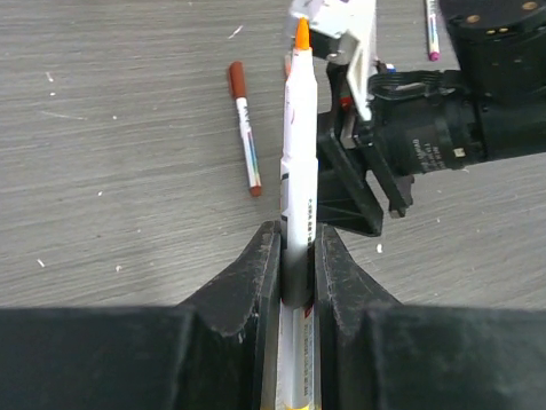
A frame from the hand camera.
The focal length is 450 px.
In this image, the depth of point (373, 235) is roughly 31.4 cm.
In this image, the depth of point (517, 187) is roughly 50.7 cm.
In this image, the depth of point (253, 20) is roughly 48.0 cm.
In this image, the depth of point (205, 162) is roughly 41.8 cm.
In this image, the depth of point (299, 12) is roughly 22.8 cm.
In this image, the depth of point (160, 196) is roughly 39.8 cm.
